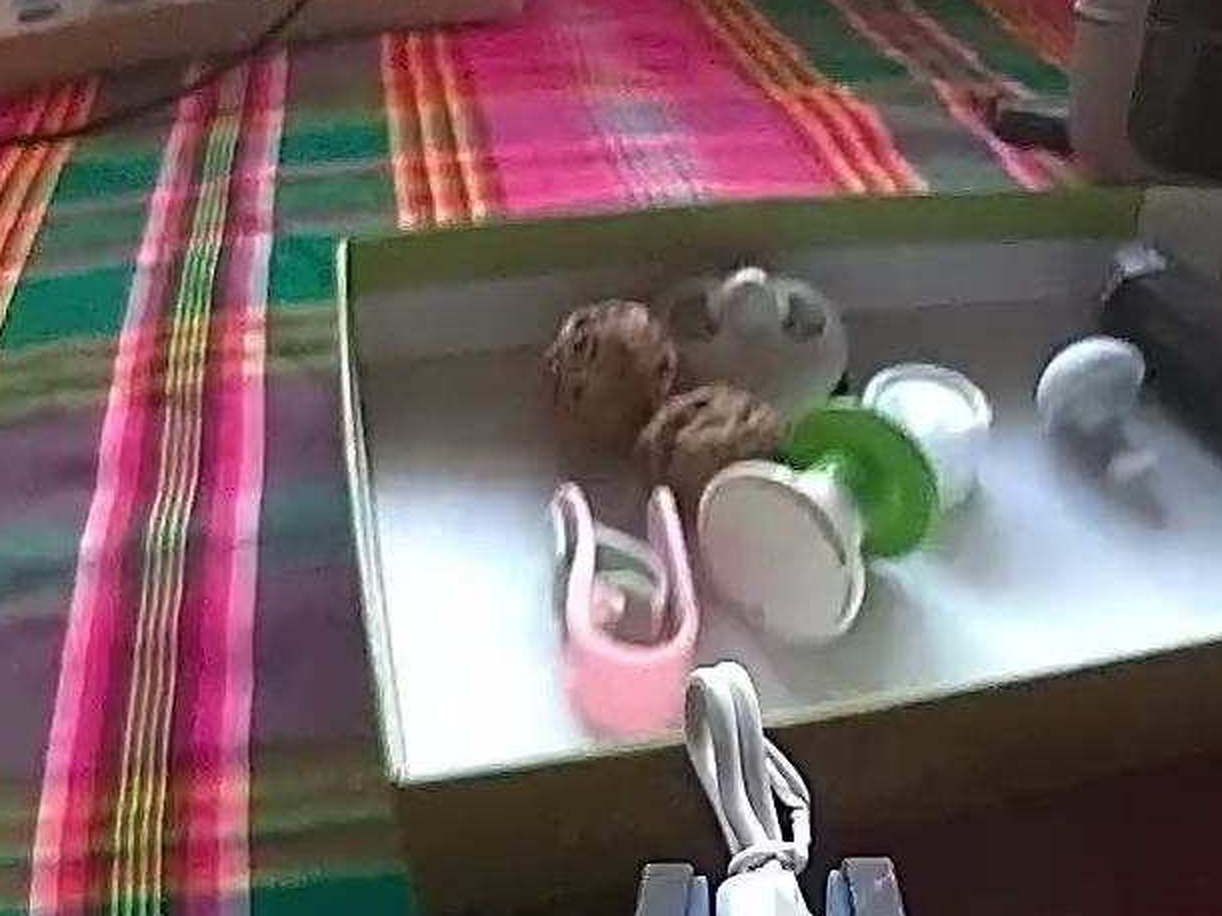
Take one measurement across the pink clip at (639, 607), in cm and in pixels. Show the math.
Physical size ≈ 2.3 cm
Edge pixels: (559, 613), (696, 604)
Size in the image = sqrt((696 - 559)^2 + (613 - 604)^2) = 137 px
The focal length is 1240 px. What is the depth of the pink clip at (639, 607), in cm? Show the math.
Distance = focal length * physical size / size in the image = 1240 * 2.3 / 137 = 20.8 cm
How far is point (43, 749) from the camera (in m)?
0.190
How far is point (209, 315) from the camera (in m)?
0.280
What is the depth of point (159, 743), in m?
0.195
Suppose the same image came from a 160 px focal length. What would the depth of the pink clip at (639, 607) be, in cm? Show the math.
Distance = focal length * physical size / size in the image = 160 * 2.3 / 137 = 2.7 cm
